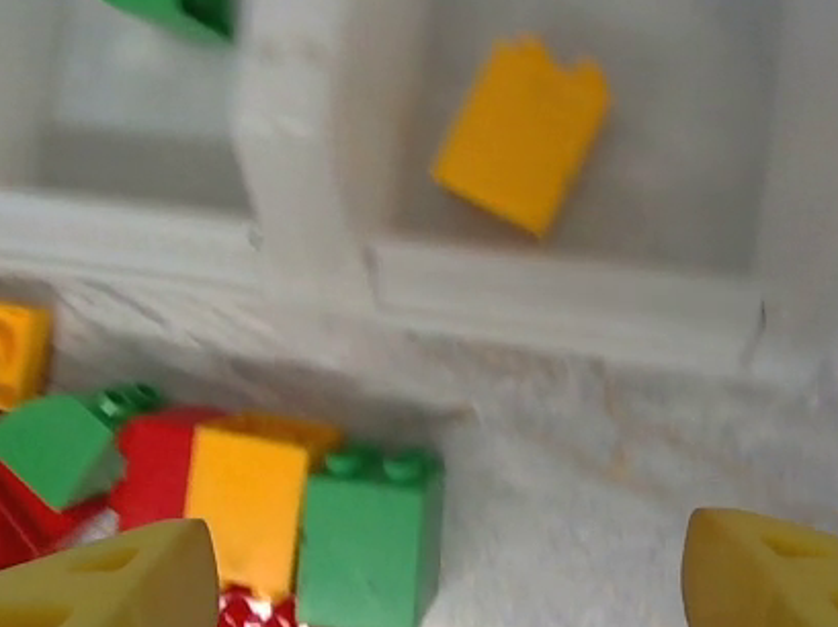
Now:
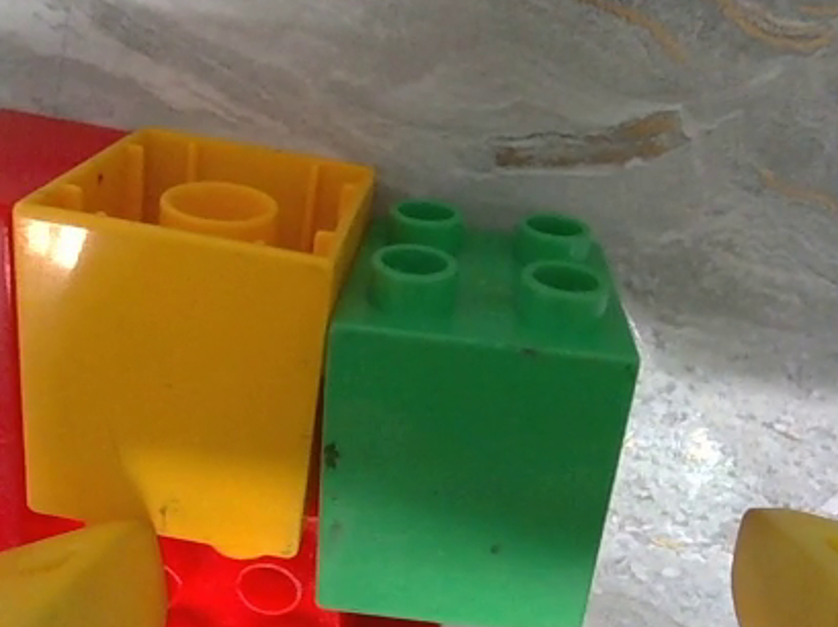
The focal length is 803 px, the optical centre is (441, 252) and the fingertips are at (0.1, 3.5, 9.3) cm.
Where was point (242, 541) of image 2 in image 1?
[266, 583]
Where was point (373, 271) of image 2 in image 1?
[327, 462]
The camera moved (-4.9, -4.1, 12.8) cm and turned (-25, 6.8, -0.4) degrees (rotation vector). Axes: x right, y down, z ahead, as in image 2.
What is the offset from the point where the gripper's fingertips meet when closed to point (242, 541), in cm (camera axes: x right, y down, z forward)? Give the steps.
In image 1: (266, 583)
Lens distortion: small
Corrected for the turn = (266, 583) rotated by (25, -6.8, 0.4) degrees = (178, 218)
Parallax in y = 218 - 541 = -323 px
Pixels from centre = 218 - 252 = -34 px
Depth = (focal length * move down - pixels from centre * move ahead) / parallax = (803 * (-4.1) - (-34) * 12.8) / (-323) = (-3292.3 - (-435.2)) / (-323) = -2857.1 / (-323) = 8.8 cm
Right of the camera = (x - centre x) * depth / focal length = (242 - 441) * 8.8 / 803 = -2.2 cm
Down from the camera = (y - centre y) * depth / focal length = (541 - 252) * 8.8 / 803 = 3.2 cm
Offset = (right, down, depth) - fingertips = (-2.2, 3.2, 8.8) - (0.1, 3.5, 9.3) = (-2.3, -0.3, -0.5) cm
Between the fingers? maybe
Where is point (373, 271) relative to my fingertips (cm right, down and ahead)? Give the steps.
In image 1: (327, 462)
Lens distortion: small
Corrected for the turn = (327, 462) rotated by (25, -6.8, 0.4) degrees = (229, 105)
Parallax in y = 105 - 271 = -166 px
Pixels from centre = 105 - 252 = -147 px
Depth = (focal length * move down - pixels from centre * move ahead) / parallax = (803 * (-4.1) - (-147) * 12.8) / (-166) = (-3292.3 - (-1881.6)) / (-166) = -1410.7 / (-166) = 8.5 cm
Right of the camera = (x - centre x) * depth / focal length = (373 - 441) * 8.5 / 803 = -0.7 cm
Down from the camera = (y - centre y) * depth / focal length = (271 - 252) * 8.5 / 803 = 0.2 cm
Offset = (right, down, depth) - fingertips = (-0.7, 0.2, 8.5) - (0.1, 3.5, 9.3) = (-0.8, -3.3, -0.8) cm
Between the fingers? no
